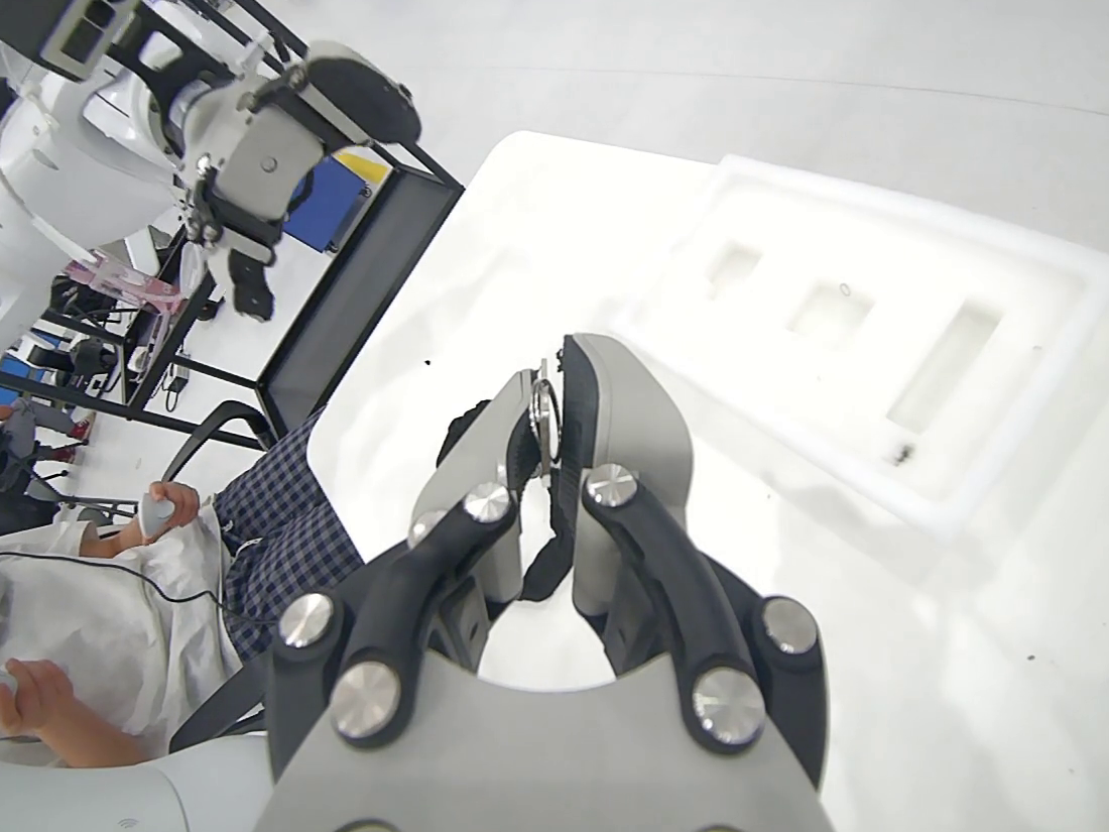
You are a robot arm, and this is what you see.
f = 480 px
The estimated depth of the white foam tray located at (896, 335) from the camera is 13 in.
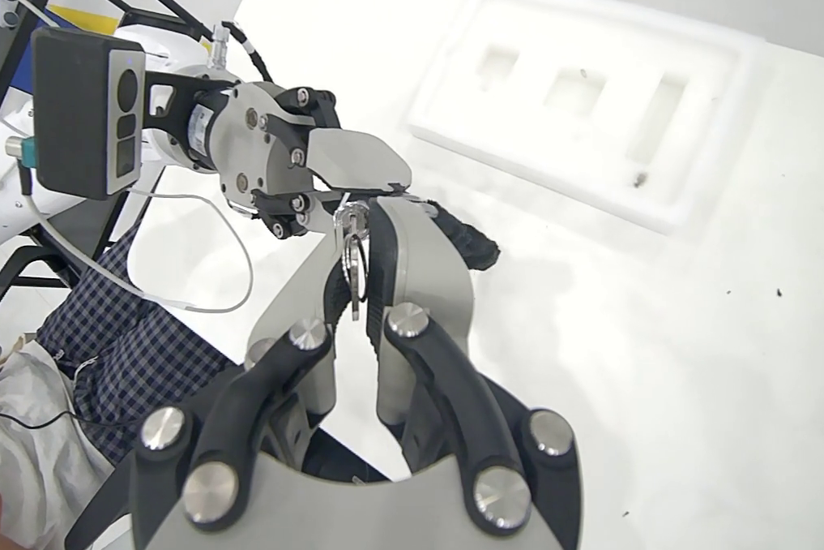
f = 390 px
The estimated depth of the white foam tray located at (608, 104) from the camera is 16 in.
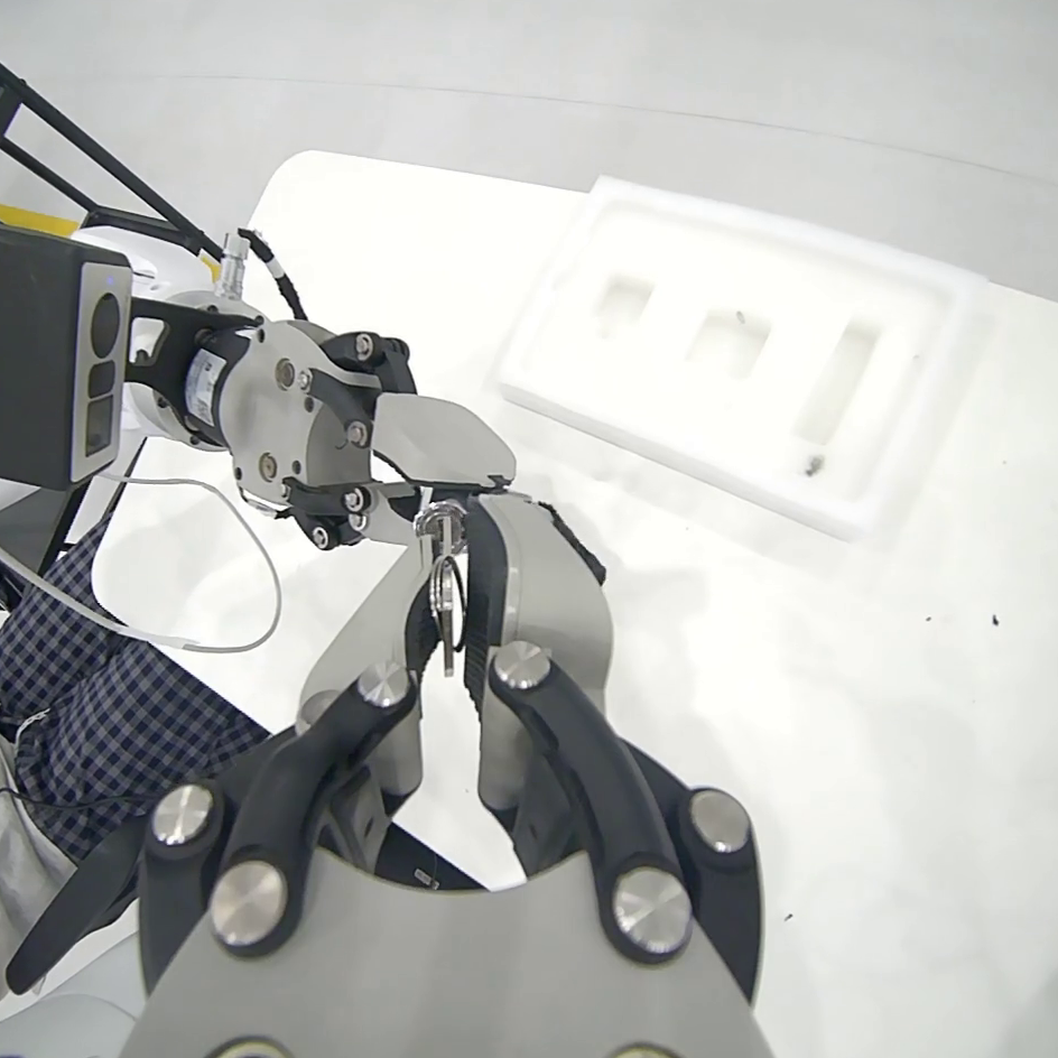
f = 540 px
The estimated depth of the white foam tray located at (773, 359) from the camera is 16 in.
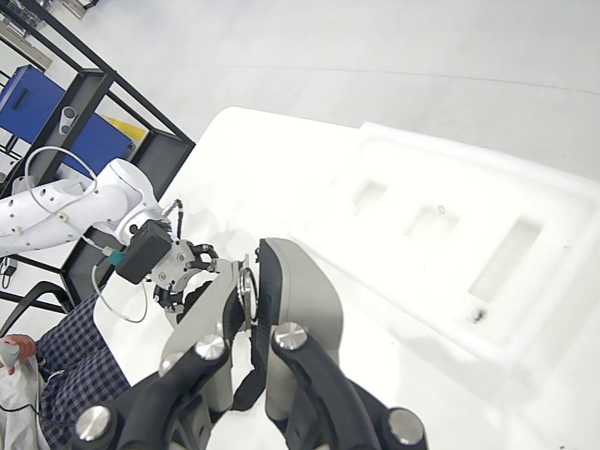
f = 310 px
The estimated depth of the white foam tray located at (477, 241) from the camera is 13 in.
